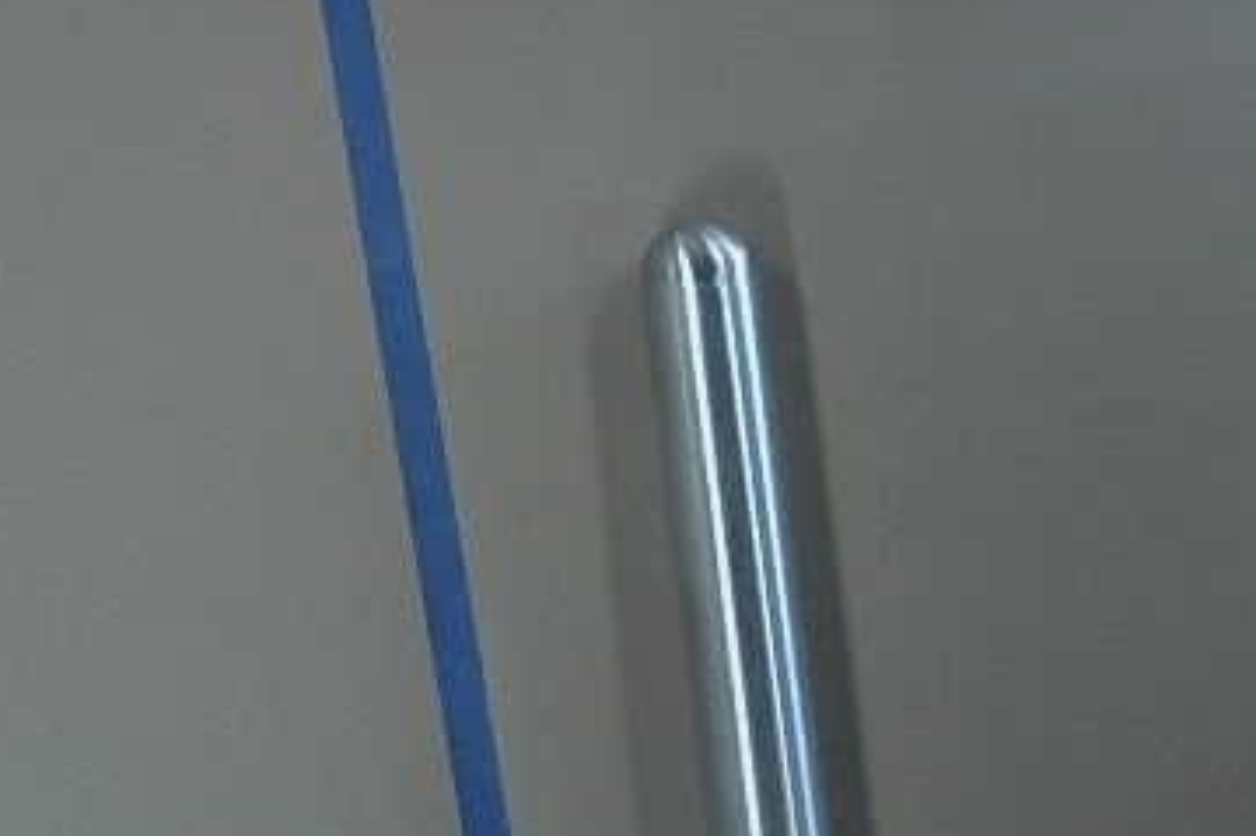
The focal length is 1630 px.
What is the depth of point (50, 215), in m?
0.336
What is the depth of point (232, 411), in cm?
33.9
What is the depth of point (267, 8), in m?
0.339
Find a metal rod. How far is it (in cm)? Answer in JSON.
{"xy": [701, 285], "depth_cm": 33.6}
